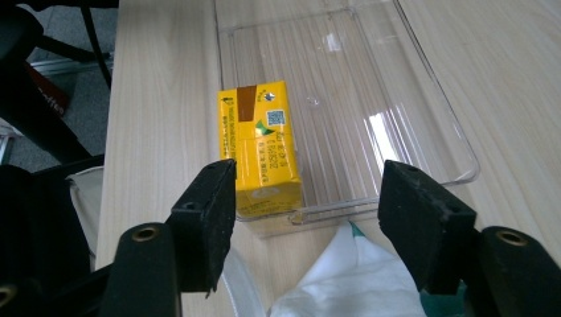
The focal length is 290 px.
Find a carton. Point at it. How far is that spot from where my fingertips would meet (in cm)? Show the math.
Where the fingertips would meet: at (302, 175), depth: about 11.2 cm
Carton: at (261, 148), depth: about 14.9 cm
Forward = object depth - fingertip depth = 14.9 - 11.2 = 3.7 cm
Right of the fingertips: about -1.9 cm
Down from the fingertips: about -1.2 cm
Distance = sqrt(forward^2 + right^2 + down^2) = sqrt(3.7^2 + (-1.9)^2 + (-1.2)^2) = 4.3 cm
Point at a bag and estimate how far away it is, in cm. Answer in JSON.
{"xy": [344, 283], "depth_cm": 18.4}
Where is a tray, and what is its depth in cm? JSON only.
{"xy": [429, 107], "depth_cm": 28.2}
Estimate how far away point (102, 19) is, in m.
1.306
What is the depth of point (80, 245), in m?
0.337
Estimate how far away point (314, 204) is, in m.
0.250
